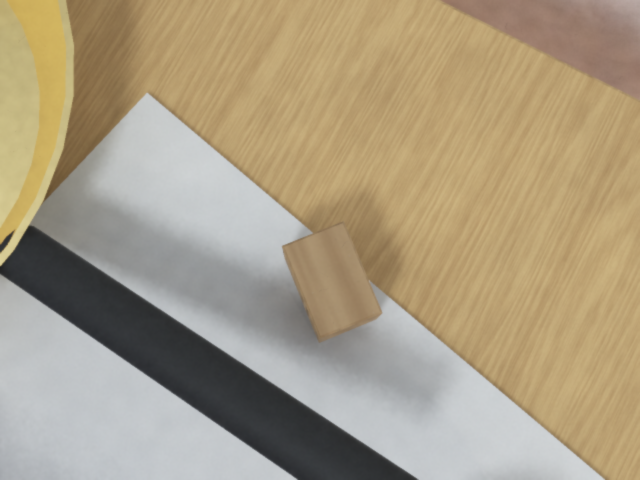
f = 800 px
[INFO] the spot at pixel (322, 444) z distance from camera (centimeters): 25.9
[INFO] Euclidean the block at pixel (331, 281)–the spot at pixel (277, 144) (centimeters): 7.7
[INFO] the spot at pixel (159, 451) / the spot at pixel (322, 444) distance (centimeters): 9.3
[INFO] direct distance the spot at pixel (74, 267)–the spot at pixel (13, 164) (centimeters): 7.8
[INFO] more distant of the spot at pixel (276, 163) / the spot at pixel (74, 267): spot at pixel (276, 163)
[INFO] the spot at pixel (45, 137) z-depth (centimeters): 32.5
[INFO] which nearer the spot at pixel (277, 144) vs the block at pixel (331, 281): block at pixel (331, 281)
[INFO] depth of the spot at pixel (159, 451) (centimeters): 32.3
